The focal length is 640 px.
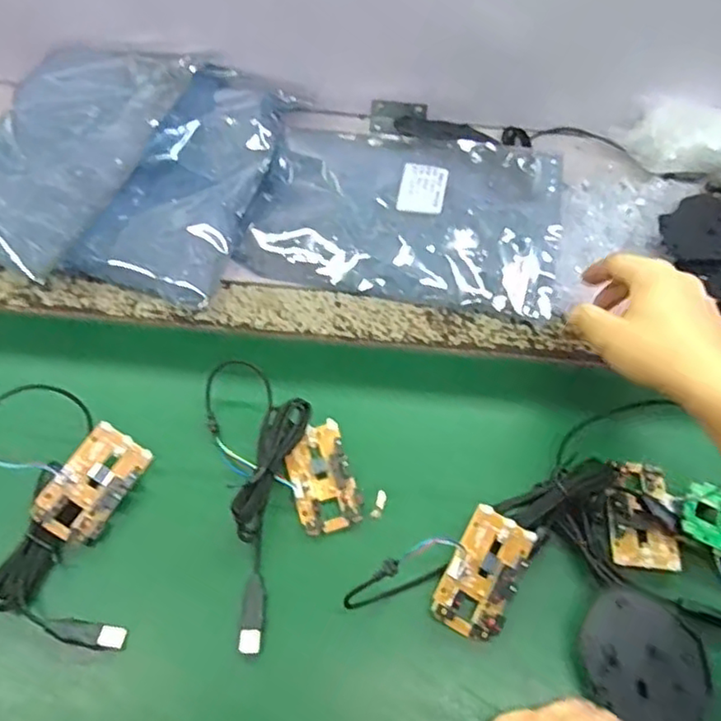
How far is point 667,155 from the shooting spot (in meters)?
0.610

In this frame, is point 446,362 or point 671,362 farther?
point 446,362

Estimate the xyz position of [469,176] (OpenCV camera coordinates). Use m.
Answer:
(0.105, -0.178, 0.612)

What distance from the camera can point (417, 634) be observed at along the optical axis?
0.427m

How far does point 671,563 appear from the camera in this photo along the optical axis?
1.428ft

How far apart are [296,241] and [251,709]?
370mm

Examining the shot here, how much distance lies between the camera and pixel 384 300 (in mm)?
559

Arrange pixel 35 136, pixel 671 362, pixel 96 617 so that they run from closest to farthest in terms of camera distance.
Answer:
pixel 671 362 < pixel 96 617 < pixel 35 136

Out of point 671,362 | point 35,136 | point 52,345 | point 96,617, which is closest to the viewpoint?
point 671,362

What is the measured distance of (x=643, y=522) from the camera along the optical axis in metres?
0.453

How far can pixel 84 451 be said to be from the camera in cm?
46.4

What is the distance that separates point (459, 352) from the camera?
535 millimetres

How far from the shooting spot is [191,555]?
1.476 ft

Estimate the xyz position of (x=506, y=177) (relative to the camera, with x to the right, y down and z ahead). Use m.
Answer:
(0.143, -0.179, 0.616)

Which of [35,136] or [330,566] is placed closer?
[330,566]

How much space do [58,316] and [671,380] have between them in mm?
477

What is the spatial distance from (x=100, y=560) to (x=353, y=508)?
0.584 feet

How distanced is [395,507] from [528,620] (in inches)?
4.59

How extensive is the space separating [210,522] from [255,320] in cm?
17.2

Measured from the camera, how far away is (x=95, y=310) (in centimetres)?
55.1

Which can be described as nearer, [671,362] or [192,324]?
[671,362]

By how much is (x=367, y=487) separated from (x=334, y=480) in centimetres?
2.7

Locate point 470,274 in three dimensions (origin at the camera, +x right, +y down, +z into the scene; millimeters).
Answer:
(97, -75, 556)
